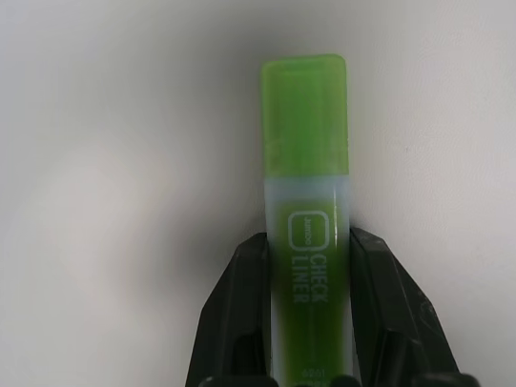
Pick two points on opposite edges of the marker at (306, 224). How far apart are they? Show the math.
True span ≈ 2.3 cm
Endpoints: (267, 225), (348, 223)
Span in pixels = √((348 − 267)² + (225 − 223)²) = 81 px
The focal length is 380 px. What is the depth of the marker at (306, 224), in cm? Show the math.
Depth = focal length × true span / span in pixels = 380 × 2.3 / 81 = 10.8 cm
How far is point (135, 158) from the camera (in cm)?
11.7
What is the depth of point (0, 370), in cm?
13.6
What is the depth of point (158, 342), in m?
0.124
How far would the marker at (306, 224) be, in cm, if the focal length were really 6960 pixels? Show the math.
Depth = focal length × true span / span in pixels = 6960 × 2.3 / 81 = 197.6 cm
